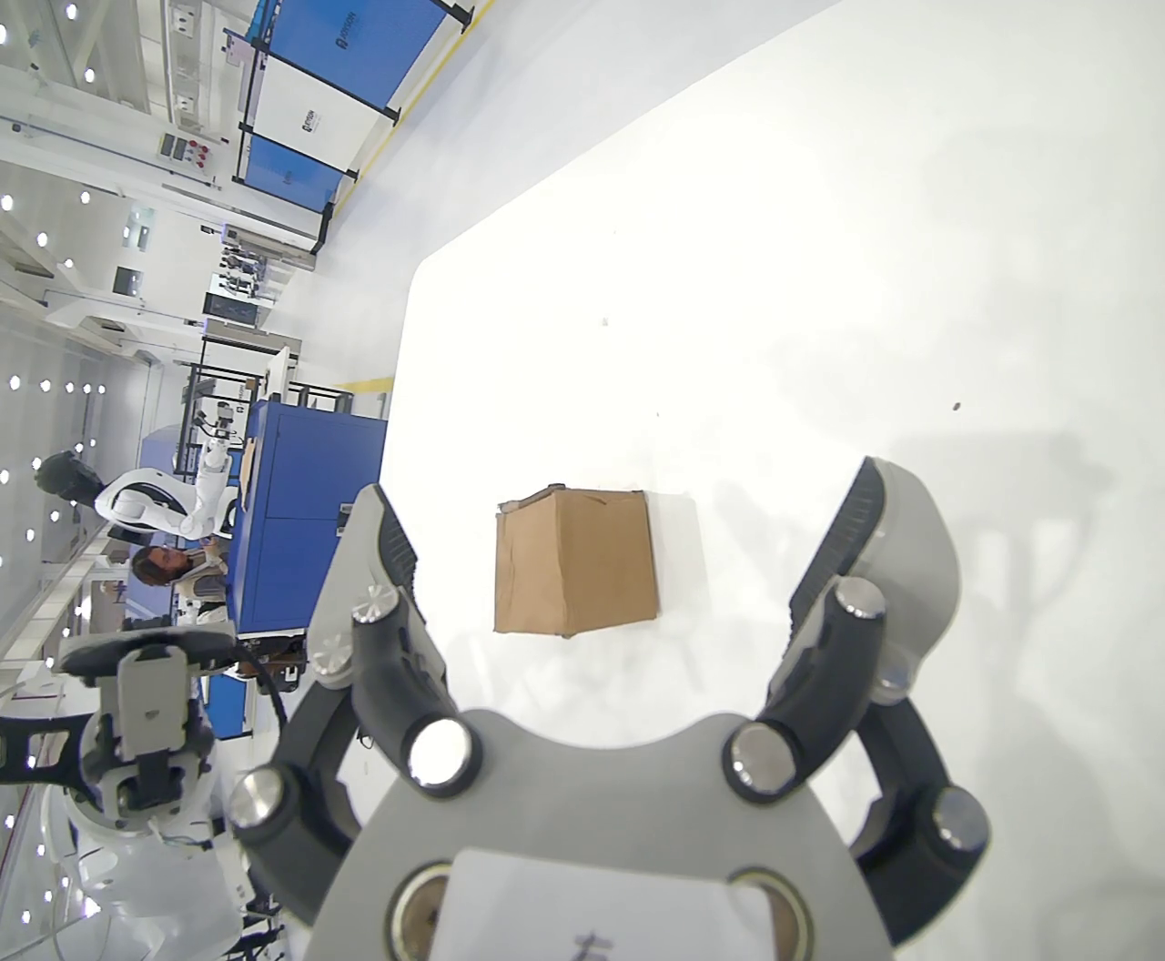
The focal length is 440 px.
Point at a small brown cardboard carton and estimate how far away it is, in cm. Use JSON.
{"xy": [574, 566], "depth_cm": 26.2}
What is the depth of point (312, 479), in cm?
122.0
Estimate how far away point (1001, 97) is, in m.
0.18
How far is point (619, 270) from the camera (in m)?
0.36
